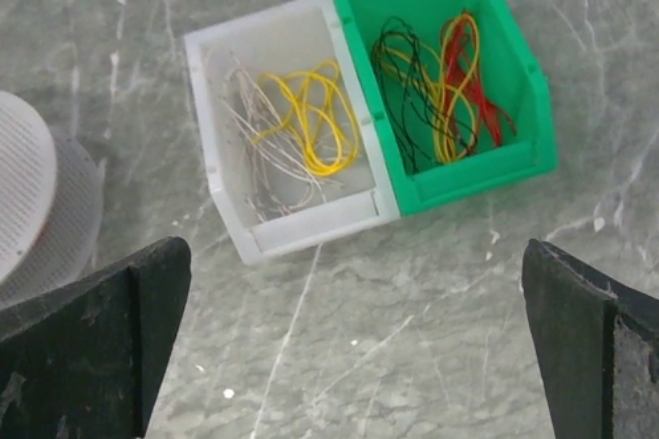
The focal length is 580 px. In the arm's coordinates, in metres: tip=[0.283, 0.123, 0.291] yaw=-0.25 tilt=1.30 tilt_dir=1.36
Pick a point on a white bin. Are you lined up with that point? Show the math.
White bin: pixel (314, 240)
Where the gripper would land, going straight down: (420, 376)
Offset right in the picture ≈ -0.072 m
Offset up in the picture ≈ 0.092 m
Picture right, in the arm's axes = (cos(yaw), sin(yaw)) = (cos(-0.25), sin(-0.25)) = (0.969, -0.247)
Picture up, in the arm's axes = (-sin(yaw), cos(yaw)) = (0.247, 0.969)
Move = offset right · picture right + offset up · picture up = -0.072 · (0.969, -0.247) + 0.092 · (0.247, 0.969) = (-0.047, 0.107) m
Target = tip + move = (0.283, 0.123) + (-0.047, 0.107) = (0.236, 0.230) m
Length of the move = √((-0.047)² + 0.107²) = 0.117 m
Lined up (within 0.02 m)? 0.117 ≥ 0.02, so no
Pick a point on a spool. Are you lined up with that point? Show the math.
Spool: pixel (3, 173)
Where the gripper would land, going straight down: (420, 376)
Offset right in the picture ≈ -0.308 m
Offset up in the picture ≈ 0.141 m
Picture right, in the arm's axes = (cos(yaw), sin(yaw)) = (cos(-0.25), sin(-0.25)) = (0.969, -0.247)
Picture up, in the arm's axes = (-sin(yaw), cos(yaw)) = (0.247, 0.969)
Move = offset right · picture right + offset up · picture up = -0.308 · (0.969, -0.247) + 0.141 · (0.247, 0.969) = (-0.264, 0.213) m
Target = tip + move = (0.283, 0.123) + (-0.264, 0.213) = (0.019, 0.336) m
Length of the move = √((-0.264)² + 0.213²) = 0.339 m
Lined up (within 0.02 m)? 0.339 ≥ 0.02, so no
